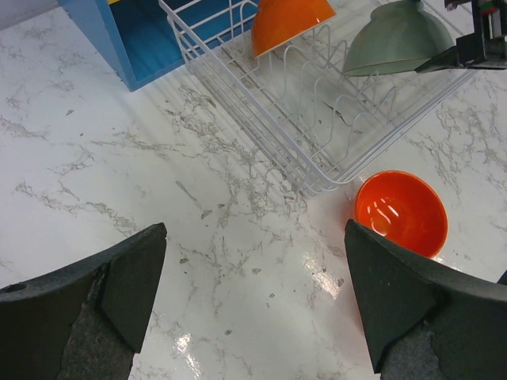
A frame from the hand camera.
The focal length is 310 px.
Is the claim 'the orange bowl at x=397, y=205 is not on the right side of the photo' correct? No
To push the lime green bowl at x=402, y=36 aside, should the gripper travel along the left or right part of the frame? Right
